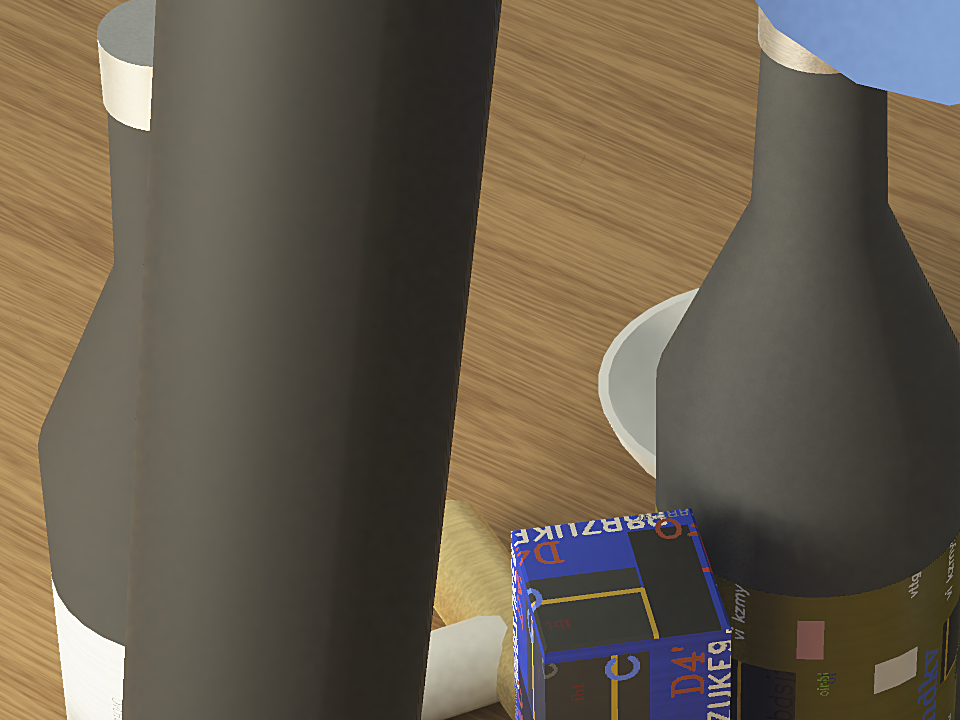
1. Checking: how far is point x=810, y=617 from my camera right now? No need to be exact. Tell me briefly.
That's 102 cm.
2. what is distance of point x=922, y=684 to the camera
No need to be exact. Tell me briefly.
The depth is 105 cm.
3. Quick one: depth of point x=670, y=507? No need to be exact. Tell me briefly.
Close to 103 cm.
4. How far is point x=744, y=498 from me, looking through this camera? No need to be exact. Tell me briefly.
The camera is 100 cm from point x=744, y=498.
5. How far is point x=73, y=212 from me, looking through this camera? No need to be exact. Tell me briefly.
Its depth is about 141 cm.
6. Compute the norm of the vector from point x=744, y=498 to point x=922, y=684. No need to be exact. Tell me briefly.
They're about 8 cm apart.
